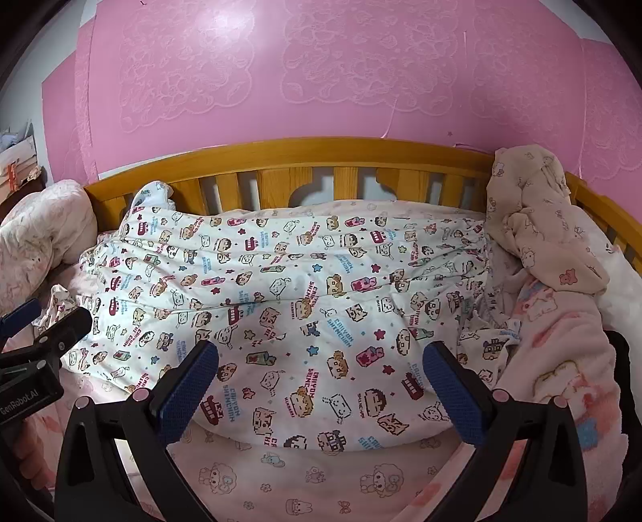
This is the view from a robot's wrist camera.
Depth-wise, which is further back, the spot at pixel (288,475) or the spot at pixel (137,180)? The spot at pixel (137,180), by depth.
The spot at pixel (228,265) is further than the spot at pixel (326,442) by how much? Looks like 196 mm.
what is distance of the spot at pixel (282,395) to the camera It's roughly 230 mm from the lens.
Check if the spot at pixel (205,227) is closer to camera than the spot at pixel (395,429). Nope
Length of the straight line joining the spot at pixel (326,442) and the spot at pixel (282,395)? Estimated: 69 mm.
